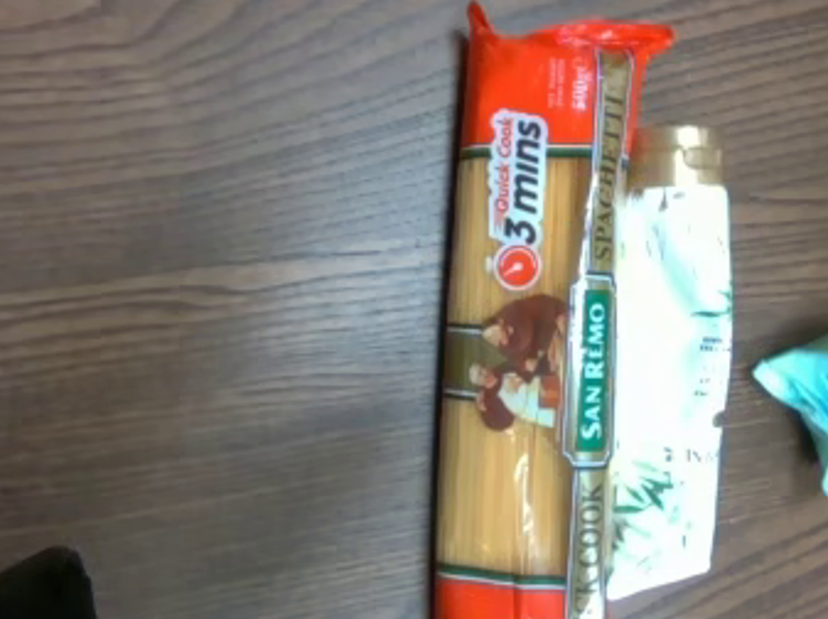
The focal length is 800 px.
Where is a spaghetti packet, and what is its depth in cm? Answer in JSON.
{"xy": [551, 77], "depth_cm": 33.4}
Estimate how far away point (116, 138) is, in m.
0.332
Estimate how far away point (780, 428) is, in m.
0.407
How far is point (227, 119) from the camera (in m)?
0.343
